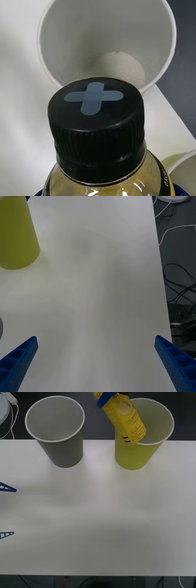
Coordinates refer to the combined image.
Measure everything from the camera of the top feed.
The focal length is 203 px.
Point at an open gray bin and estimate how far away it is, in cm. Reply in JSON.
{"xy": [106, 29], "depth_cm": 43.6}
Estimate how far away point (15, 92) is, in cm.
54.9
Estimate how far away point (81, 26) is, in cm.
39.1
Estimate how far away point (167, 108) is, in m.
0.505
